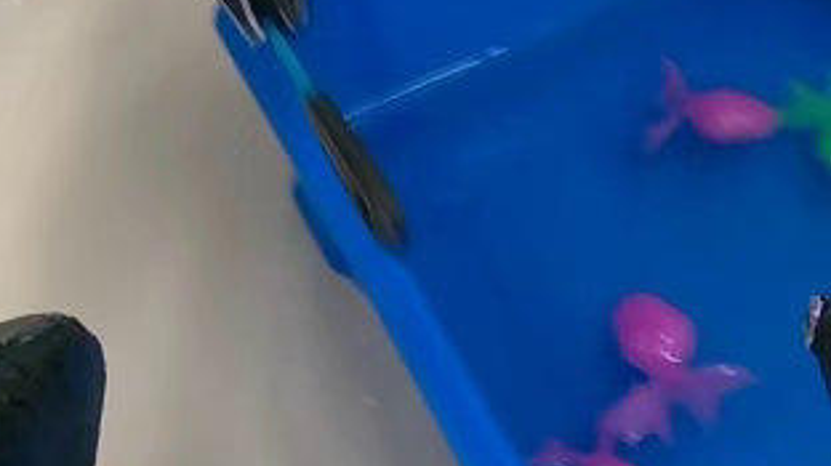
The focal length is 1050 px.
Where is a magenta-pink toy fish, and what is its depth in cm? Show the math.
Position in the image: (728, 115)
Endpoints: (661, 105), (775, 134)
Apparent size = √((775 − 661)² + (134 − 105)²) = 118 px
Real size ≈ 3.3 cm
Distance = focal length × real size ÷ apparent size = 1050 × 3.3 ÷ 118 = 29.4 cm
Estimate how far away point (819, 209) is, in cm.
27.8
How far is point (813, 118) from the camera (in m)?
0.295
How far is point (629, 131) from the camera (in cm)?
30.5
